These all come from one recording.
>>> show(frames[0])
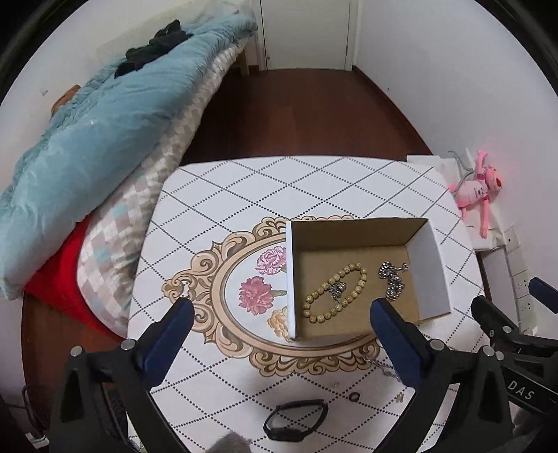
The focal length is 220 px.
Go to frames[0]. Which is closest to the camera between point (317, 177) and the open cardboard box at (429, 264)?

open cardboard box at (429, 264)

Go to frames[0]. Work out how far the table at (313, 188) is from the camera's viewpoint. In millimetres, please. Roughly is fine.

330

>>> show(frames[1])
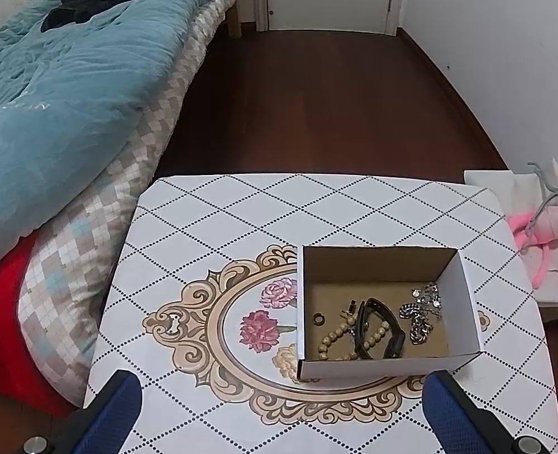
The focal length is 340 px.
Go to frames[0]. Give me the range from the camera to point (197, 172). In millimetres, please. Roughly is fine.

362

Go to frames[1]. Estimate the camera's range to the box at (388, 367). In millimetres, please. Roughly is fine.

289

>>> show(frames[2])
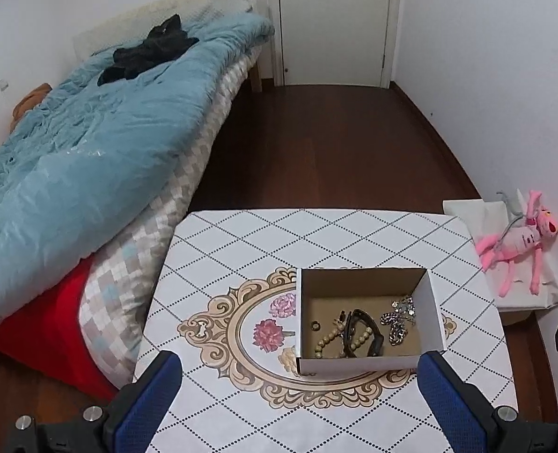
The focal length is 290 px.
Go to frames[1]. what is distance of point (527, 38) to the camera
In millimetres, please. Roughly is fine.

797

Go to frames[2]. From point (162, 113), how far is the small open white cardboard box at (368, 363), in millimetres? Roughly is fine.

636

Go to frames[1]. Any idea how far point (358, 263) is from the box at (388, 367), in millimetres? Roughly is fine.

116

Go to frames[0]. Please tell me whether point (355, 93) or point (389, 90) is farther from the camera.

point (355, 93)

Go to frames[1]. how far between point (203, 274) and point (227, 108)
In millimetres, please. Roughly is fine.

1173

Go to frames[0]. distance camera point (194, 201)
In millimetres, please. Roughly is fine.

331

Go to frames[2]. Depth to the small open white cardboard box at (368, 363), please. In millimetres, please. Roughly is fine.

290

